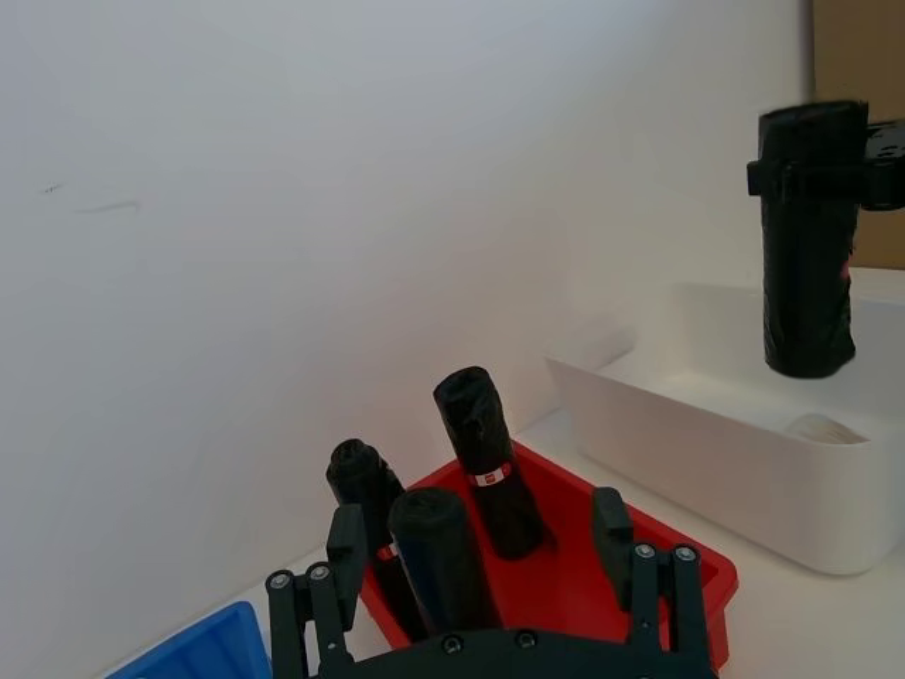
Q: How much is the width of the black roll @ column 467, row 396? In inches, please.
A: 1.5 in
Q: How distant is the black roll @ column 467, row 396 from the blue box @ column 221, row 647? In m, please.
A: 0.242 m
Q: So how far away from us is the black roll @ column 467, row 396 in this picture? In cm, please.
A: 38.8 cm
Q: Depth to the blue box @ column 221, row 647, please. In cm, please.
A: 38.0 cm
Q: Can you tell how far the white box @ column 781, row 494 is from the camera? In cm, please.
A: 35.0 cm
